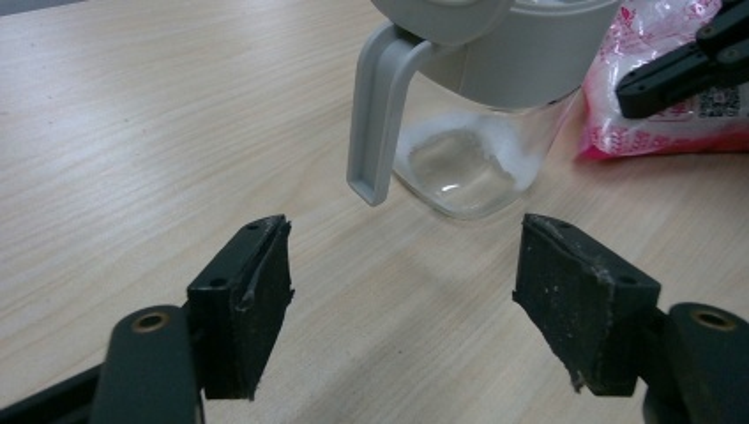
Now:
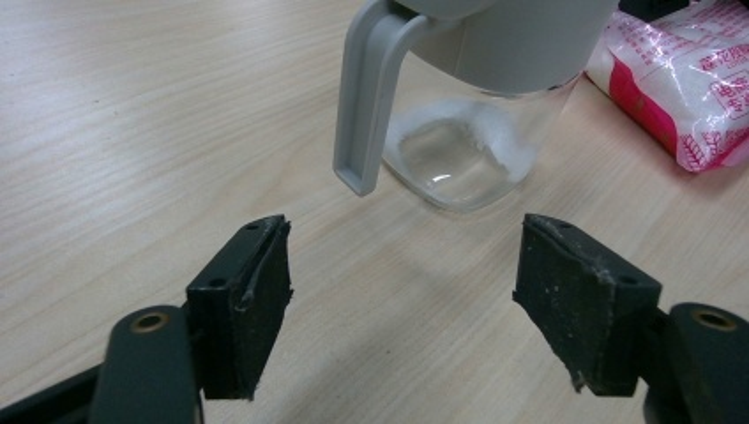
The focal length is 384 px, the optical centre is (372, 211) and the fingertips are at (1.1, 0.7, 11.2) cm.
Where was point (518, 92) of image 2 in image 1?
[519, 107]
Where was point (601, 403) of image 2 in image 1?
[602, 403]
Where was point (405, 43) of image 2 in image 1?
[413, 65]
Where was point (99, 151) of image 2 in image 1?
[130, 166]
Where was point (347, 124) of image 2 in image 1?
[359, 139]
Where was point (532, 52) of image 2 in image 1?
[531, 71]
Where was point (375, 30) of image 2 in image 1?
[385, 54]
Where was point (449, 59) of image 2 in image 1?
[454, 78]
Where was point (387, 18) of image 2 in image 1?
[396, 43]
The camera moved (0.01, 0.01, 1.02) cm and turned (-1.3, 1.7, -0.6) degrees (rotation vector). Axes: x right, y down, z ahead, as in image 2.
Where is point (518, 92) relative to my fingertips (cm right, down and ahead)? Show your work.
Same point in image 1: (519, 107)
Lens distortion: small
With the camera's turn undone = (519, 107) rotated by (1.3, -1.7, 0.6) degrees = (508, 100)
Shift in x = 508 - 518 = -10 px
Pixels from centre = 508 - 372 = 136 px
Depth = (focal length × move right - pixels from centre × move ahead) / shift = (384 × 0.01 - 136 × 1.02) / (-10) = (3.84 - 138.72) / (-10) = -134.88 / (-10) = 13.5 cm
Right of the camera = (x - centre x) × depth / focal length = (518 - 372) × 13.5 / 384 = 5.1 cm
Down from the camera = (y - centre y) × depth / focal length = (92 - 211) × 13.5 / 384 = -4.2 cm
From the fingertips = (right, down, depth) - fingertips = (5.1, -4.2, 13.5) - (1.1, 0.7, 11.2) = (4.0, -4.9, 2.3) cm
If I closed now, would that point be between the fingertips? no
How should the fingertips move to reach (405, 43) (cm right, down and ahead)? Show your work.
Same point in image 1: (413, 65)
Lens distortion: small
With the camera's turn undone = (413, 65) rotated by (1.3, -1.7, 0.6) degrees = (403, 56)
Shift in y = 56 - 43 = 13 px
Pixels from centre = 56 - 211 = -155 px
Depth = (focal length × move down - pixels from centre × move ahead) / shift = (384 × 0.01 - (-155) × 1.02) / 13 = (3.84 - (-158.1)) / 13 = 161.94 / 13 = 12.5 cm
Right of the camera = (x - centre x) × depth / focal length = (405 - 372) × 12.5 / 384 = 1.1 cm
Down from the camera = (y - centre y) × depth / focal length = (43 - 211) × 12.5 / 384 = -5.5 cm
From the fingertips = (right, down, depth) - fingertips = (1.1, -5.5, 12.5) - (1.1, 0.7, 11.2) = (0.0, -6.2, 1.3) cm
If I closed now, would that point be between the fingertips? no
